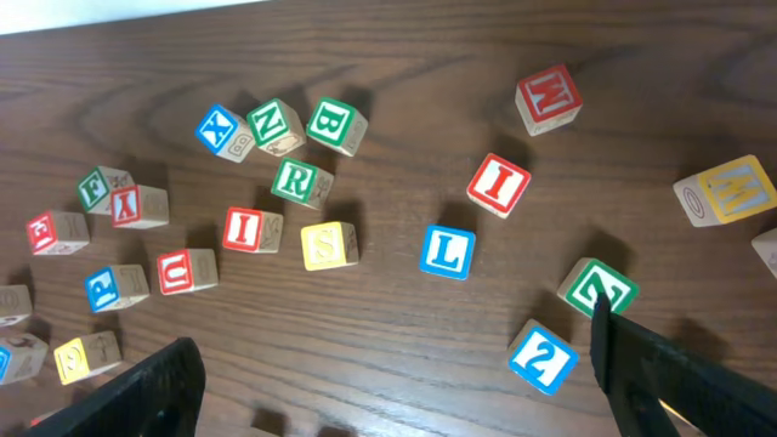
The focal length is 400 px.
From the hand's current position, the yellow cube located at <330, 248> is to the left.
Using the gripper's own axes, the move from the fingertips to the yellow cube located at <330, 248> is 37 mm left, 60 mm down and 163 mm forward.
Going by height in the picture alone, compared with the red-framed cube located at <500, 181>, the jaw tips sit lower.
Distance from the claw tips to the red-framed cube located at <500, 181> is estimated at 174 mm.
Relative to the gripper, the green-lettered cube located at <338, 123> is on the left.
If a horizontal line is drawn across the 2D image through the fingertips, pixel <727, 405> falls below it.
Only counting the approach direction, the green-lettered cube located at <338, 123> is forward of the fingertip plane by 205 mm.
